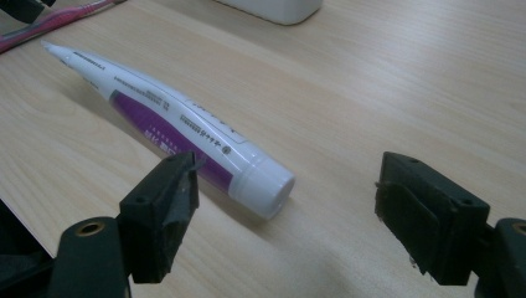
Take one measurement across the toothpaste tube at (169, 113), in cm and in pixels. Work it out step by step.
Physical size ≈ 3.6 cm
Endpoints: (151, 141), (183, 94)
Apparent size = √((183 - 151)² + (141 - 94)²) = 57 px
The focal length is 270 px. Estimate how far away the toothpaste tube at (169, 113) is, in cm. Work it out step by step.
Distance from the camera = focal length × physical size / apparent size = 270 × 3.6 / 57 = 17.1 cm
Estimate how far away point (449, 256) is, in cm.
6.8
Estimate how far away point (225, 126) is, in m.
0.15
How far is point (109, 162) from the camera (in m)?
0.17
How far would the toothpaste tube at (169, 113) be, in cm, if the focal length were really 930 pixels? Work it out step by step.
Distance from the camera = focal length × physical size / apparent size = 930 × 3.6 / 57 = 58.7 cm
